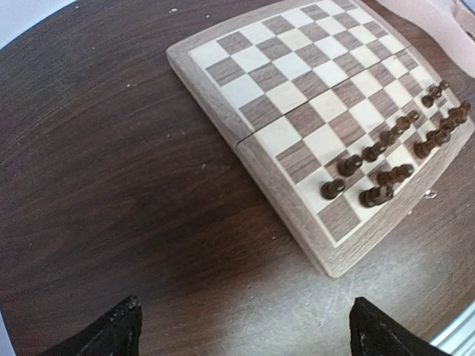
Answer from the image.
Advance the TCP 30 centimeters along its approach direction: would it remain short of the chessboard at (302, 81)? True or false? false
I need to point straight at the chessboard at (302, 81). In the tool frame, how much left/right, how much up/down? You'd move 5.5 centimeters to the right and 8.5 centimeters up.
